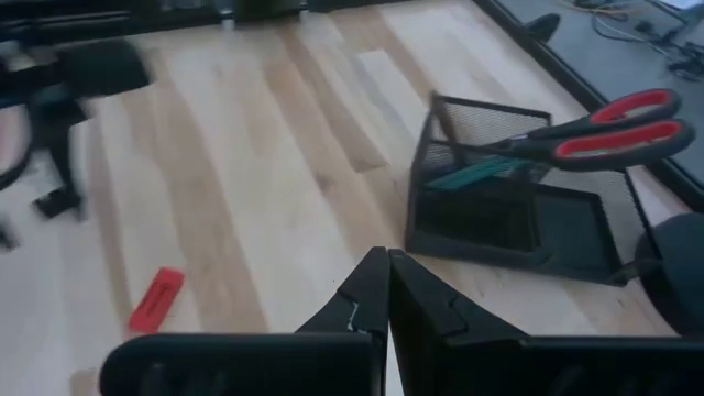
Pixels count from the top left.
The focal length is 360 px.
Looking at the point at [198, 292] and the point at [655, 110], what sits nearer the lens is the point at [655, 110].
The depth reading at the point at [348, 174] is 37.1 cm.
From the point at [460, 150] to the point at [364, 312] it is 24.6 cm.
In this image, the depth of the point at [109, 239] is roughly 29.8 cm.
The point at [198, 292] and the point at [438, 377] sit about 26.8 cm from each other.
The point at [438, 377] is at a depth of 6.1 cm.
